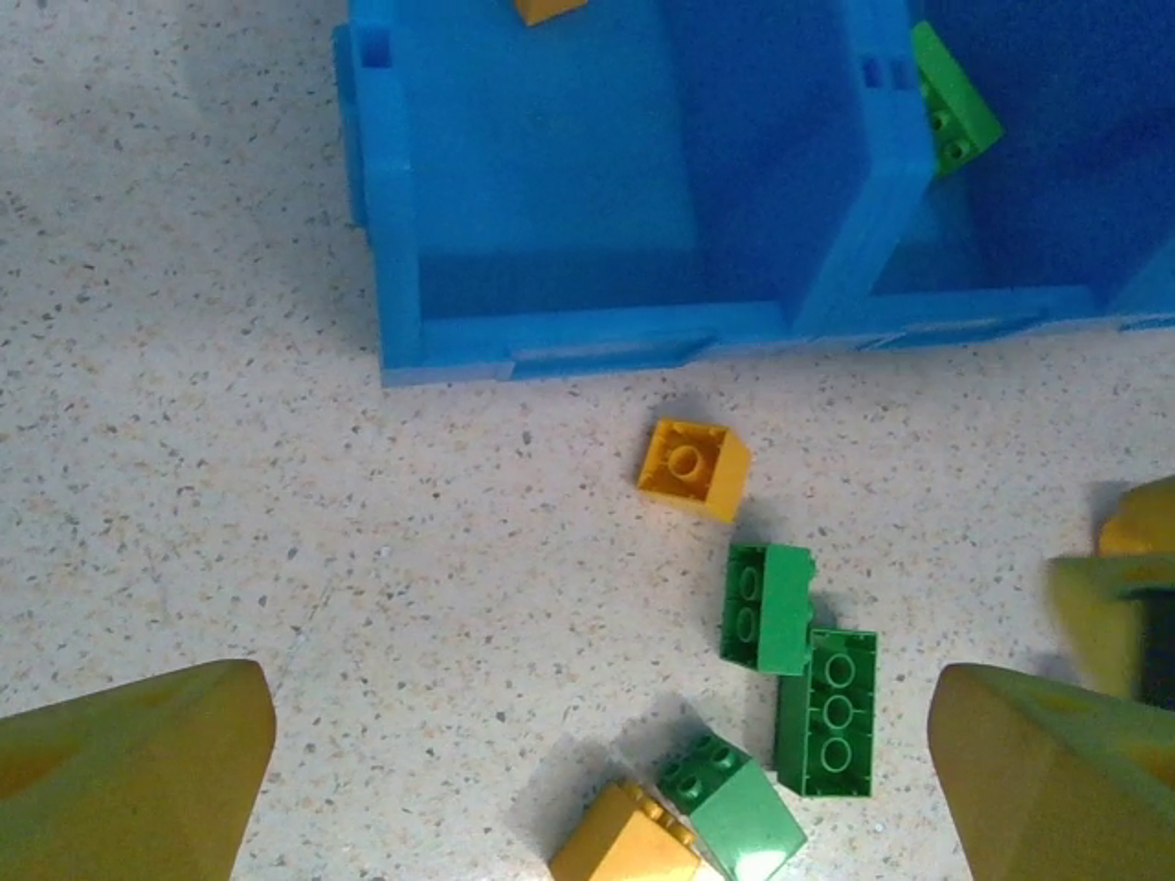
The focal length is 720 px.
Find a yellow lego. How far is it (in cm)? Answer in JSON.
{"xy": [694, 468], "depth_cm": 28.2}
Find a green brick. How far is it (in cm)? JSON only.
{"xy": [827, 705], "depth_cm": 27.9}
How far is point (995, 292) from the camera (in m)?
0.285
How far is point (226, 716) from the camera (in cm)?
8.4
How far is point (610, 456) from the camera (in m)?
0.290
